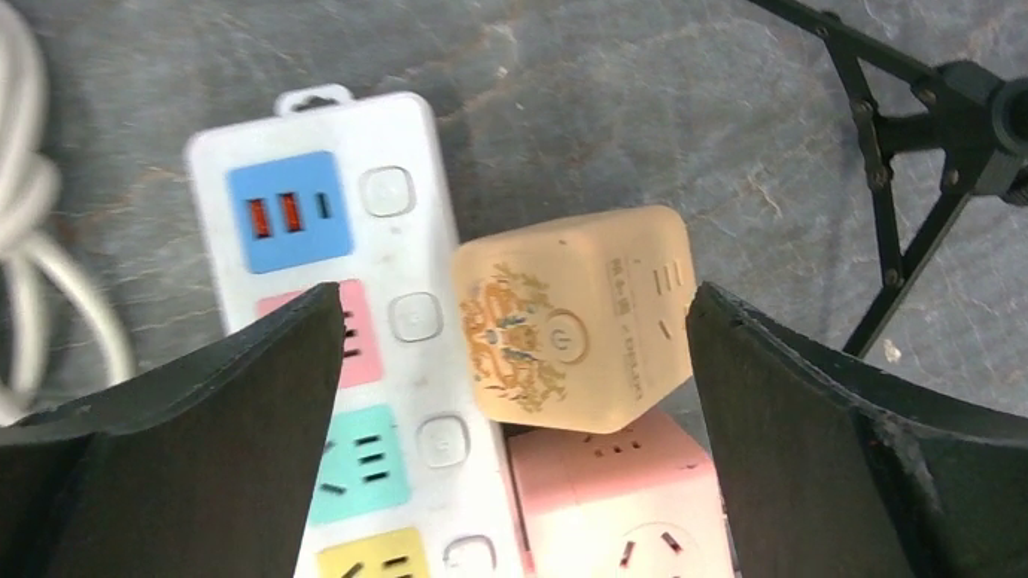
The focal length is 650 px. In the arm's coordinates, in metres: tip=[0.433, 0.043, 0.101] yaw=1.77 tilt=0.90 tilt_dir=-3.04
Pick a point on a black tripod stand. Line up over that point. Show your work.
Black tripod stand: pixel (992, 119)
Going straight down, the gripper lands at: (502, 282)
Error right in the image ≈ 0.140 m
Error up in the image ≈ 0.046 m
Image right, in the arm's axes = (cos(yaw), sin(yaw)) = (cos(1.77), sin(1.77)) = (-0.198, 0.980)
Image up, in the arm's axes = (-sin(yaw), cos(yaw)) = (-0.980, -0.198)
Move = error right × image right + error up × image up = 0.140 × (-0.198, 0.980) + 0.046 × (-0.980, -0.198) = (-0.073, 0.128) m
Target = tip + move = (0.433, 0.043) + (-0.073, 0.128) = (0.360, 0.171) m
Distance to move = √((-0.073)² + 0.128²) = 0.147 m
Lined up already (within 0.02 m)? 0.147 ≥ 0.02, so no
